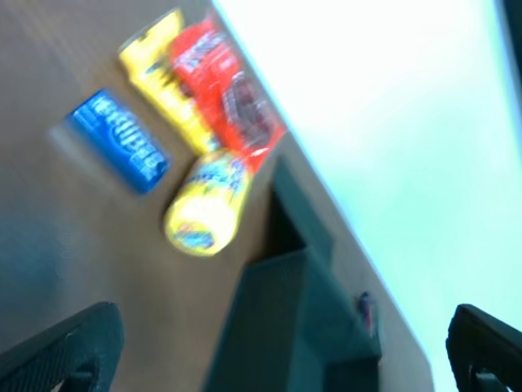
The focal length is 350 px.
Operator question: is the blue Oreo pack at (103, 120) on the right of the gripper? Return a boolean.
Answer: False
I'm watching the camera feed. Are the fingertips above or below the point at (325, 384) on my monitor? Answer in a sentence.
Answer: In the photo, the fingertips are above the point at (325, 384).
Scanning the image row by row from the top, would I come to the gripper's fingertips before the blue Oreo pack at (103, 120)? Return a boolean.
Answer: False.
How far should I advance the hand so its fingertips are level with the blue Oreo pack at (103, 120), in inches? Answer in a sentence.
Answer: The forward distance from the fingertips along the tool axis to the blue Oreo pack at (103, 120) is 7.1 in.
